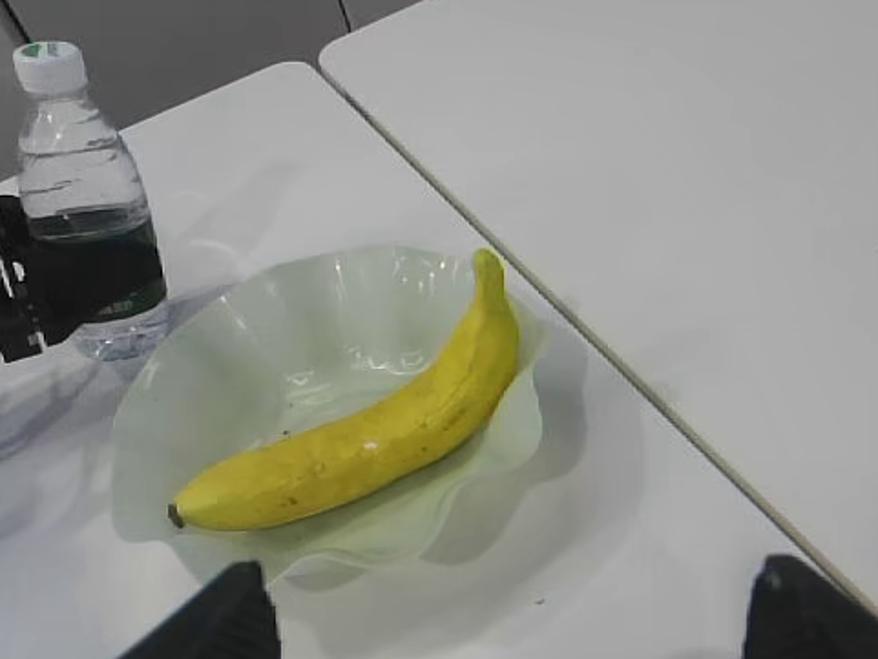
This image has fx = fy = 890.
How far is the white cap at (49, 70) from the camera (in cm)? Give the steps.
Actual span: about 2.5 cm
Edge pixels: (47, 43), (52, 94)
Span in the image = sqrt((52 - 47)^2 + (94 - 43)^2) = 51 px
Depth = focal length * actual span / span in the image = 890 * 2.5 / 51 = 43.6 cm
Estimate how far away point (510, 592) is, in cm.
42.3
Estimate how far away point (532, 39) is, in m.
0.770
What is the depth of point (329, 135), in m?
0.715
